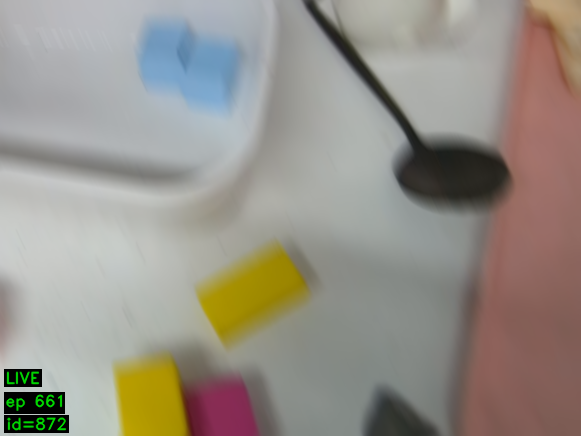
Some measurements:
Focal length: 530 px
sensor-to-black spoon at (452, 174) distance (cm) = 32.0
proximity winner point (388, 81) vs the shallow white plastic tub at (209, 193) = shallow white plastic tub at (209, 193)
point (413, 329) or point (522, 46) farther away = point (522, 46)
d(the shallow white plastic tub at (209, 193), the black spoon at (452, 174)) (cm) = 13.2
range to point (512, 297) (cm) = 30.9
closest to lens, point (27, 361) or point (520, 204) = point (27, 361)
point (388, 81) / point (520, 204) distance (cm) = 9.6
